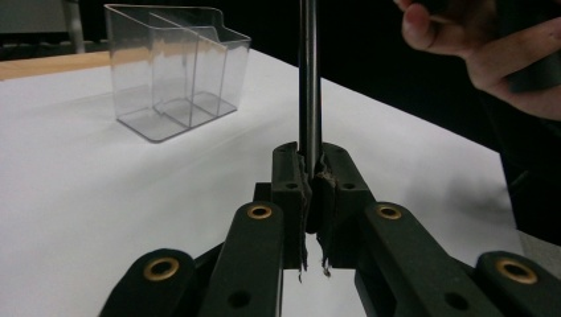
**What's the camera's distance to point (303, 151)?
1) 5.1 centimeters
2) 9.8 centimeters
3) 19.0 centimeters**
2

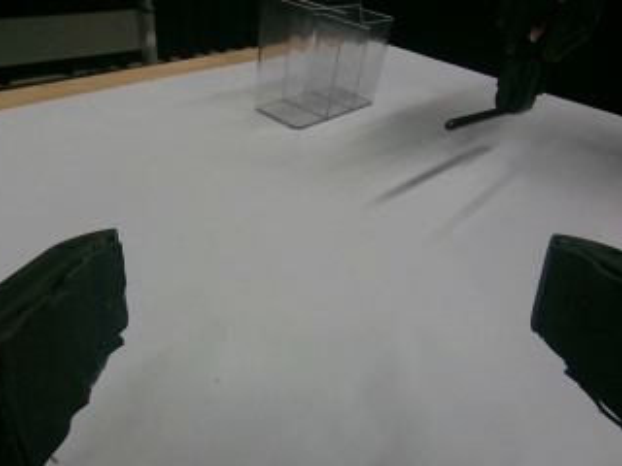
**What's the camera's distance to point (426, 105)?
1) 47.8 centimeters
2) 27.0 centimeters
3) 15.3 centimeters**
1

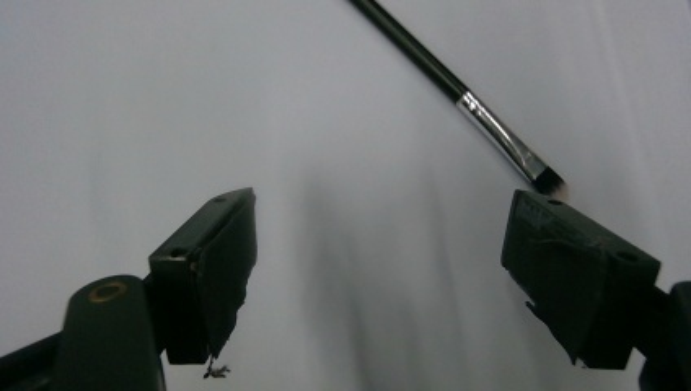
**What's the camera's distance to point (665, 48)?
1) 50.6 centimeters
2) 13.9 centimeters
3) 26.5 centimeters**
2

